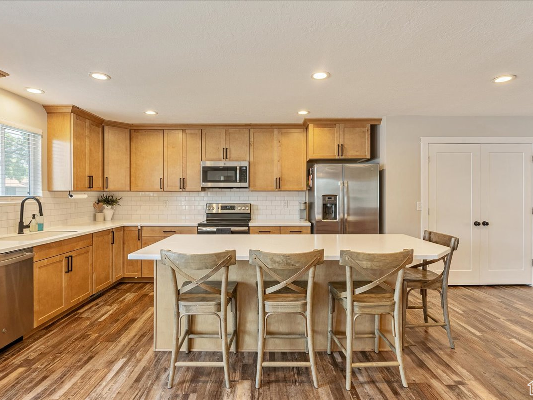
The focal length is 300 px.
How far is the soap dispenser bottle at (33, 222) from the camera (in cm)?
337.5
